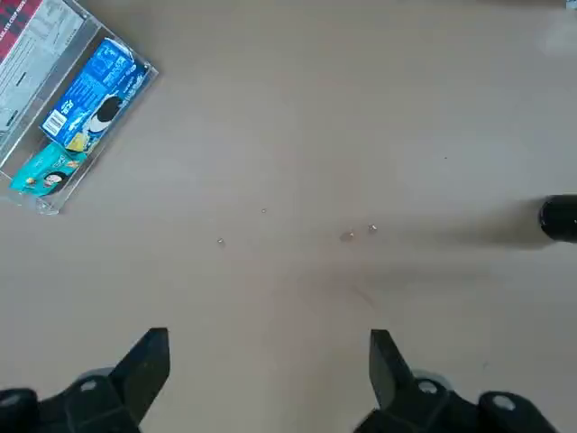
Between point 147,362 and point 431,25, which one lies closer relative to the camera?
point 147,362

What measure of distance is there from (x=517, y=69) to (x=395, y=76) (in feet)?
0.721

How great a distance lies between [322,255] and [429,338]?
0.846 feet

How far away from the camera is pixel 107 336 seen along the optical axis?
2.091 feet

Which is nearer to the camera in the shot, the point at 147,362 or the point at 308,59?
the point at 147,362

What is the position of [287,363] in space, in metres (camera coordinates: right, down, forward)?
(-0.005, 0.263, 0.649)

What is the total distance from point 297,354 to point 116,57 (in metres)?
0.585

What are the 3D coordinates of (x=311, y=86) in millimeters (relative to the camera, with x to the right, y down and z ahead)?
(38, -237, 612)

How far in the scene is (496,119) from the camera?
2.049 feet

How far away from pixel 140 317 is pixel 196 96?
0.408 m

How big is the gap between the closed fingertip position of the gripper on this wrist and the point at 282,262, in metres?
0.479

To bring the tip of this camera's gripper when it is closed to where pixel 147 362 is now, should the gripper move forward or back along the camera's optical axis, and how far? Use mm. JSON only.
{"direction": "back", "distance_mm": 36}

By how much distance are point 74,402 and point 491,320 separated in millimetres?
725

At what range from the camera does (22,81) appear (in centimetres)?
48.1

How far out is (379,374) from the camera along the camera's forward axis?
0.129 m

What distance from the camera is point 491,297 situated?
0.649 metres

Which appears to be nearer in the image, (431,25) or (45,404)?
(45,404)

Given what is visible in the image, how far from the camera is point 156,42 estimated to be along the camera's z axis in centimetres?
59.9

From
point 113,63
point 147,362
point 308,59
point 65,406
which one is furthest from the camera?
point 308,59

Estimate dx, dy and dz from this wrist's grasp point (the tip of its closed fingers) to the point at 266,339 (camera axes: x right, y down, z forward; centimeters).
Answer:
(-3.5, 16.7, 48.9)

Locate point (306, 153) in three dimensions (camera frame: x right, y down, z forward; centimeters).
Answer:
(3.0, -12.0, 62.1)

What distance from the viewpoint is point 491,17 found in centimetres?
61.0

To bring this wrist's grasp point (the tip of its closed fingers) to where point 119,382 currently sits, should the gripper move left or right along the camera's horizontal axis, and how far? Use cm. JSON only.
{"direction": "left", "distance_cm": 4.5}

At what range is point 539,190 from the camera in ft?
2.087

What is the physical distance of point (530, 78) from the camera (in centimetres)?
62.0

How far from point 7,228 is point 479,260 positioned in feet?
2.806

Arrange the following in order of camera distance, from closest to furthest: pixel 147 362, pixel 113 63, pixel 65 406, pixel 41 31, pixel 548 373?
pixel 65 406, pixel 147 362, pixel 41 31, pixel 113 63, pixel 548 373
